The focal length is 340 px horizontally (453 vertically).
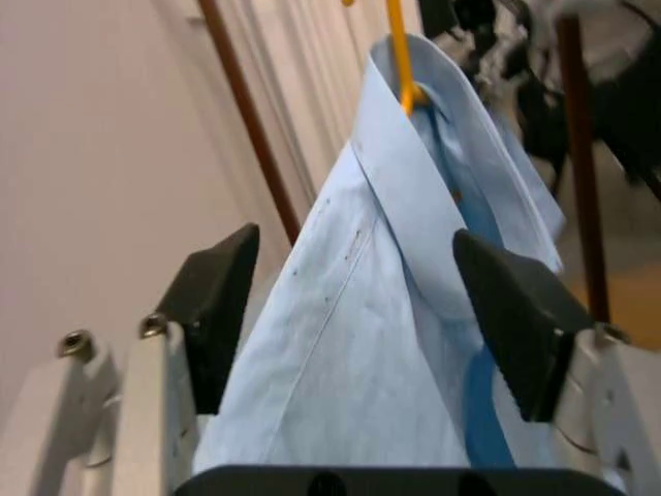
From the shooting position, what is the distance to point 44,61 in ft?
1.870

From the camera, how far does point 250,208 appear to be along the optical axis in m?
1.013

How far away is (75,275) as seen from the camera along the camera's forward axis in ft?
1.766

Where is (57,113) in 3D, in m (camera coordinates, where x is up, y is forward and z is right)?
(0.175, 0.568, -0.461)

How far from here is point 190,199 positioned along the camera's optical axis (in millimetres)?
795

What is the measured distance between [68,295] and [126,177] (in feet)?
0.685

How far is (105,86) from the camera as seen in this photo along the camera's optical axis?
0.662 m

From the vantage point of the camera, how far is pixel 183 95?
0.852 meters

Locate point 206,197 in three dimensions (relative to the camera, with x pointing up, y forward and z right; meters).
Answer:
(0.098, 0.844, -0.305)

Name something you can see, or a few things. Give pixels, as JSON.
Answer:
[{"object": "shirt", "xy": [391, 342]}]

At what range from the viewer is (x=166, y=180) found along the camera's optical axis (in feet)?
2.440

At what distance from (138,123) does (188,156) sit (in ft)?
0.426

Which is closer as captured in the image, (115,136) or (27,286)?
(27,286)

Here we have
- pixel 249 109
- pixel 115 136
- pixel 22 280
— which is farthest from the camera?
pixel 249 109

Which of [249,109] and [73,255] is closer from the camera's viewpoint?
[73,255]

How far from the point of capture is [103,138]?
2.074 ft

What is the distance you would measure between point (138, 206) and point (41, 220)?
17.2 cm

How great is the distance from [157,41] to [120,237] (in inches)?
16.45
